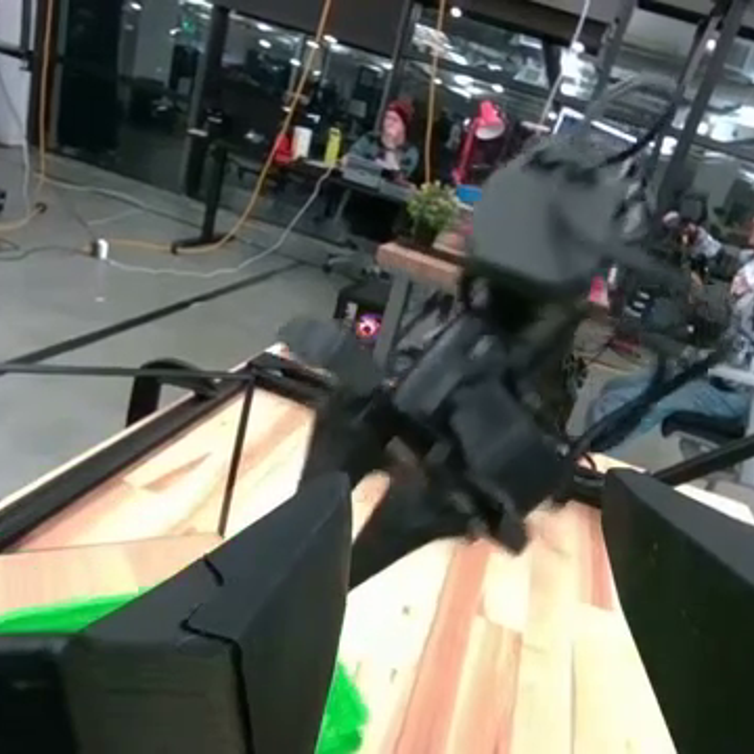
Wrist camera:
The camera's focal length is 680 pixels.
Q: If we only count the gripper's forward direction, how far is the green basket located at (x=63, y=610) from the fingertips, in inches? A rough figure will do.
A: ~10 inches
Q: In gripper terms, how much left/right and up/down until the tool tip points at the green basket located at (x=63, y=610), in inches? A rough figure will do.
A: 9 inches to the left / 9 inches down
